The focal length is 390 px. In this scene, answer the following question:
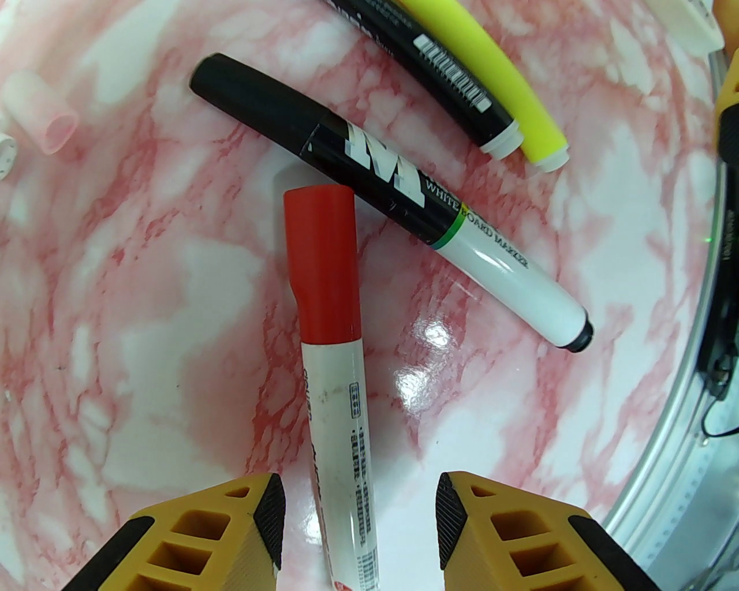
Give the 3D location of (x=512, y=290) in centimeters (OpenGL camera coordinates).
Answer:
(4.4, 0.2, -10.5)

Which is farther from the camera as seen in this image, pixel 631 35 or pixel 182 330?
pixel 631 35

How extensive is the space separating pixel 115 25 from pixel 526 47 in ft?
0.503

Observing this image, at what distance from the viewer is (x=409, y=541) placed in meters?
0.118

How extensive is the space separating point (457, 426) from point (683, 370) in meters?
0.158

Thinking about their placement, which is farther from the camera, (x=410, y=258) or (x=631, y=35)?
(x=631, y=35)

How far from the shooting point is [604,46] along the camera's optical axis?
5.13 inches

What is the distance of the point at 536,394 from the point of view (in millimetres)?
126

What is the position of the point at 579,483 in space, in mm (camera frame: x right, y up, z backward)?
(99, -84, -137)

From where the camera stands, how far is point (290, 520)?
4.24 inches

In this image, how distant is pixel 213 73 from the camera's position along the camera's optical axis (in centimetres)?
8.3

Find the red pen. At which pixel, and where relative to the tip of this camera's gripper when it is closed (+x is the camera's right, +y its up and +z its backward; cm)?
(338, 398), offset (0.0, 2.1, -0.1)

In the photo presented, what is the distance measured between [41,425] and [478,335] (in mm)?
147

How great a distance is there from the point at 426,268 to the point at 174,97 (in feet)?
0.299

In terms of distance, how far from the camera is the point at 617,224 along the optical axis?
13.2 centimetres

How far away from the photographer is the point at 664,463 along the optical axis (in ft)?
0.526

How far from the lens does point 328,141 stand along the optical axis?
0.090m

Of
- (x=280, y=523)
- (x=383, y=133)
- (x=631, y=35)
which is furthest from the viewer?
(x=631, y=35)
